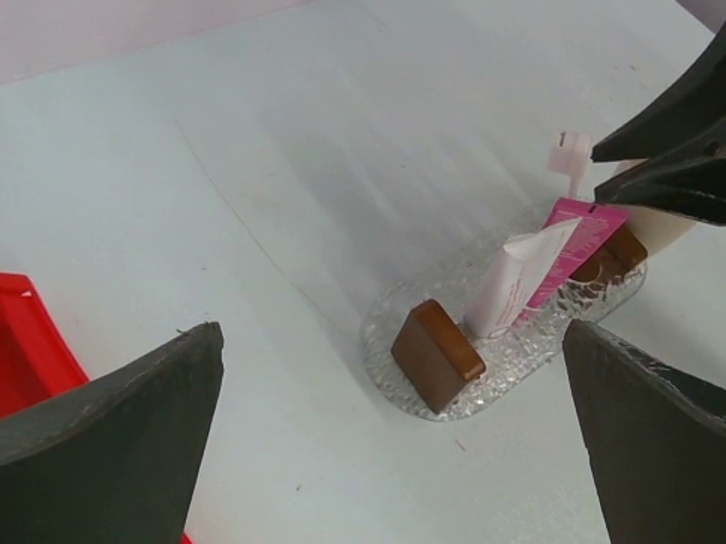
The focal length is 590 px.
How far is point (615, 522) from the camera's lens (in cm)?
11.6

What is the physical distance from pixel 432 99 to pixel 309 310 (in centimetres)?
26.9

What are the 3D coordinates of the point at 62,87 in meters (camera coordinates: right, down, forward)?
(-0.265, -0.163, 0.527)

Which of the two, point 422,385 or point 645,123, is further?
point 422,385

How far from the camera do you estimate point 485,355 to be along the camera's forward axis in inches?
17.04

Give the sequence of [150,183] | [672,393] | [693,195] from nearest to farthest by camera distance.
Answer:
[672,393]
[693,195]
[150,183]

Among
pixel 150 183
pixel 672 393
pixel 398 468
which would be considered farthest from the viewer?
pixel 150 183

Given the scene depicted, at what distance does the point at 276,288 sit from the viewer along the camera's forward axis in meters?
0.46

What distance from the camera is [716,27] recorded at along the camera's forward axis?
0.79 m

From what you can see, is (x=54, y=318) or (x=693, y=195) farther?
(x=54, y=318)

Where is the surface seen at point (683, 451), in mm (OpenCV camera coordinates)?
(49, 28, 87)

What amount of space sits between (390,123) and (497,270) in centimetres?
28.1

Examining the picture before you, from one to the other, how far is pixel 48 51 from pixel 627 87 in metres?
0.59

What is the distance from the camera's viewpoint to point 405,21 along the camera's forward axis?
0.64 metres

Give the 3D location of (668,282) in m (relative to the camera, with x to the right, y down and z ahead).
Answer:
(0.279, 0.010, 0.518)

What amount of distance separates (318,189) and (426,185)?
9.9cm

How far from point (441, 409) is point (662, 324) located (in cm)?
22.8

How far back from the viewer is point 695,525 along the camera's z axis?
8.4cm

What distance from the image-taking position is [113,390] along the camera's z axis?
0.341 ft

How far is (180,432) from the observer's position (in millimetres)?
125

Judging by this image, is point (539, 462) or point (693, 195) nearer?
point (693, 195)

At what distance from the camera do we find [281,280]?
46.4cm

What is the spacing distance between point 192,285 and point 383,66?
30.7 centimetres
